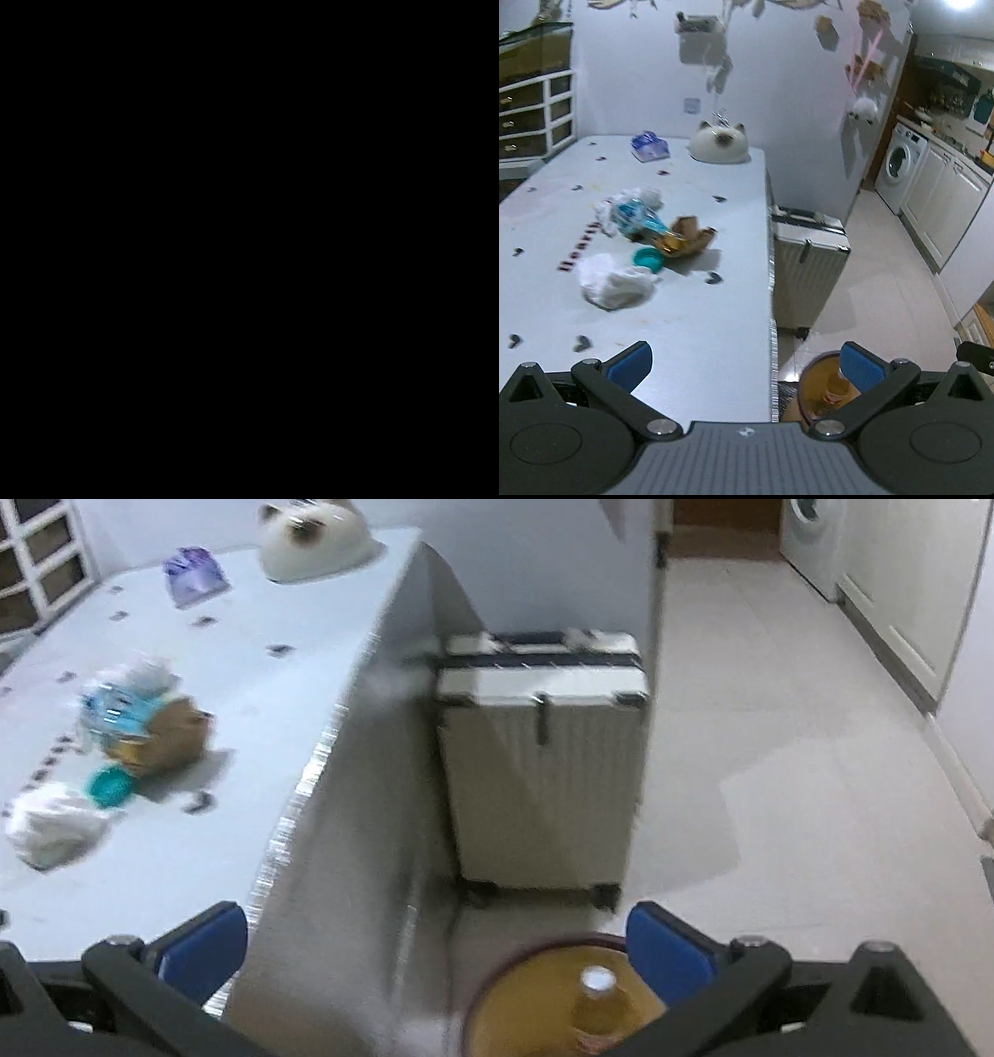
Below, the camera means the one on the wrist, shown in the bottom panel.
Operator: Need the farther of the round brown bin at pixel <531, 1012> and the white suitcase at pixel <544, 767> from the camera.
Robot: white suitcase
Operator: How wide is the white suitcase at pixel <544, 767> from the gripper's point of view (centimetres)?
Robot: 33.9
